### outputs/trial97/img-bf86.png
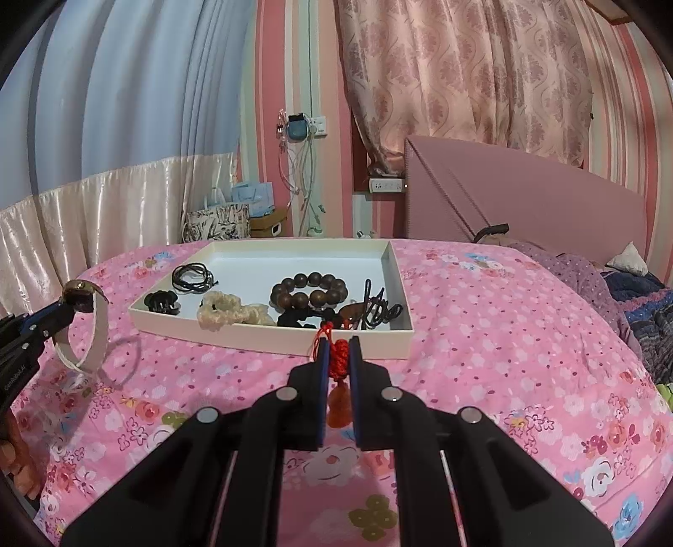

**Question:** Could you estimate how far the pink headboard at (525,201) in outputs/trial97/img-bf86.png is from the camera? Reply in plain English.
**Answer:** Relative to the camera, the pink headboard at (525,201) in outputs/trial97/img-bf86.png sits at a depth of 36.3 in.

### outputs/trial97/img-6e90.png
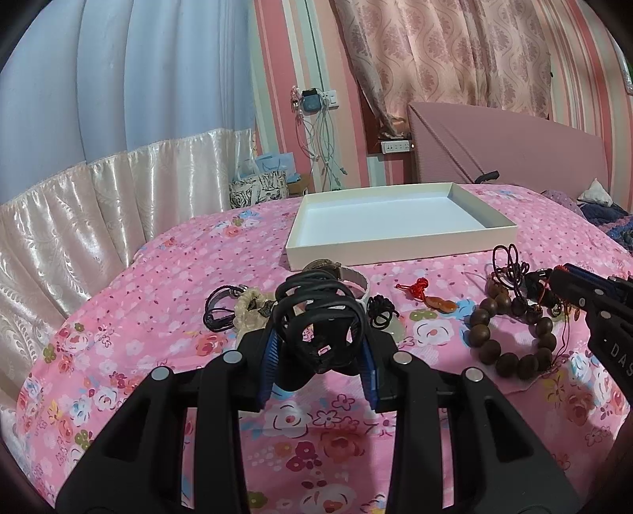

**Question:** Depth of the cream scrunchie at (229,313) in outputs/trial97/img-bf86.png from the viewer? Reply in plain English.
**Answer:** The distance between the lens and the cream scrunchie at (229,313) in outputs/trial97/img-bf86.png is 8.7 in.

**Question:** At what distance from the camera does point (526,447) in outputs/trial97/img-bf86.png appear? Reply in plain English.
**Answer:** The distance from the camera to point (526,447) in outputs/trial97/img-bf86.png comes out to 4.6 in.

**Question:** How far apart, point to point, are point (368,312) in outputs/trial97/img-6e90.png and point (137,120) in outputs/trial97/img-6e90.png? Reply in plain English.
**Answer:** Measured point to point, point (368,312) in outputs/trial97/img-6e90.png and point (137,120) in outputs/trial97/img-6e90.png are 24.7 in apart.

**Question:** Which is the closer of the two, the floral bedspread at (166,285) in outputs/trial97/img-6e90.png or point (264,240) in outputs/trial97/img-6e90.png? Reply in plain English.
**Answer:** For the floral bedspread at (166,285) in outputs/trial97/img-6e90.png versus point (264,240) in outputs/trial97/img-6e90.png, closer to the camera is the floral bedspread at (166,285) in outputs/trial97/img-6e90.png.

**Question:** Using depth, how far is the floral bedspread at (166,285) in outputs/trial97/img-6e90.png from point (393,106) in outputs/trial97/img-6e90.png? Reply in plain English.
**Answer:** The direct distance between the floral bedspread at (166,285) in outputs/trial97/img-6e90.png and point (393,106) in outputs/trial97/img-6e90.png works out to 47.6 in.

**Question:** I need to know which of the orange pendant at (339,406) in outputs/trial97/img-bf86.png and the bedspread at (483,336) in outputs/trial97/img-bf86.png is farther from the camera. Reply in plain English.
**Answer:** Of the orange pendant at (339,406) in outputs/trial97/img-bf86.png and the bedspread at (483,336) in outputs/trial97/img-bf86.png, the one with the larger depth is the bedspread.

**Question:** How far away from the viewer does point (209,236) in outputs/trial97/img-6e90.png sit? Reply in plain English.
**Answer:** The distance between the lens and point (209,236) in outputs/trial97/img-6e90.png is 16.7 in.

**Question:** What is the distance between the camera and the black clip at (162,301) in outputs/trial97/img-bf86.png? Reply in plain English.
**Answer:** The black clip at (162,301) in outputs/trial97/img-bf86.png is at a depth of 10.3 in.

